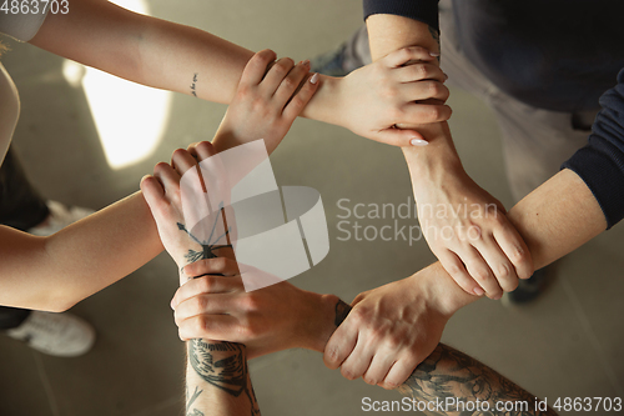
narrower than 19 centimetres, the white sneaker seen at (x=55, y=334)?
yes

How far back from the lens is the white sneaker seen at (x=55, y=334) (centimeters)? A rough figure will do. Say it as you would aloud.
one hundred fifty-seven centimetres

